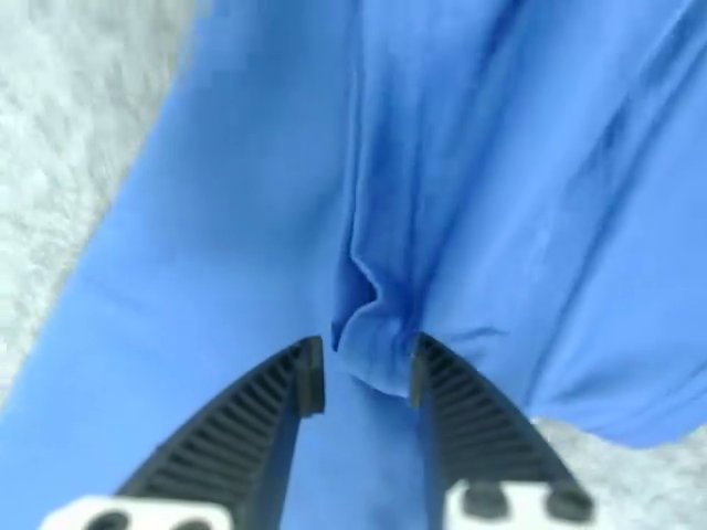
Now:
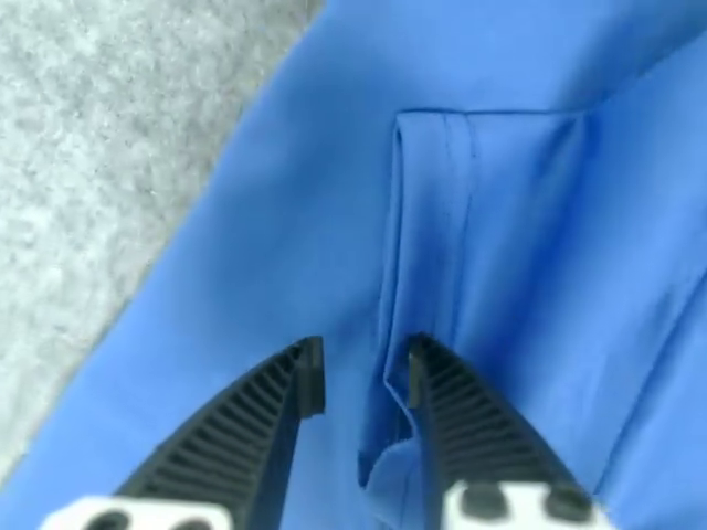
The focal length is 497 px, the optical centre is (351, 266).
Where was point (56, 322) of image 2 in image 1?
[46, 227]
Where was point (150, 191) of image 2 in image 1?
[122, 90]
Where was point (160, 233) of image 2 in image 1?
[136, 132]
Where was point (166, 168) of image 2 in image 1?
[135, 64]
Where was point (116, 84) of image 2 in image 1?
out of view
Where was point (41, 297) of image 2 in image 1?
[28, 204]
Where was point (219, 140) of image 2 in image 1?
[185, 32]
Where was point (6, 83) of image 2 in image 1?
out of view
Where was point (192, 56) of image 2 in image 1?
out of view
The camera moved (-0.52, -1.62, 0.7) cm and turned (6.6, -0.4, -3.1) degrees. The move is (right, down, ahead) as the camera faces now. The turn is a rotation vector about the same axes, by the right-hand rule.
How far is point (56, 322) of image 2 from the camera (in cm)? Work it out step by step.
Match in image 1: (46, 227)
Lens distortion: small
Corrected for the turn = (46, 227) rotated by (-6.6, 0.4, 3.1) degrees = (53, 268)
Parallax in y = 268 - 322 = -54 px
Pixels from centre = 268 - 266 = 2 px
Depth = (focal length * move down - pixels from centre * move ahead) / parallax = (497 * (-1.62) - 2 * 0.7) / (-54) = (-805.14 - 1.4) / (-54) = -806.54 / (-54) = 14.9 cm
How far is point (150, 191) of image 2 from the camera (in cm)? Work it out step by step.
Match in image 1: (122, 90)
Lens distortion: small
Corrected for the turn = (122, 90) rotated by (-6.6, 0.4, 3.1) degrees = (142, 141)
Parallax in y = 141 - 191 = -50 px
Pixels from centre = 141 - 266 = -125 px
Depth = (focal length * move down - pixels from centre * move ahead) / parallax = (497 * (-1.62) - (-125) * 0.7) / (-50) = (-805.14 - (-87.5)) / (-50) = -717.64 / (-50) = 14.4 cm
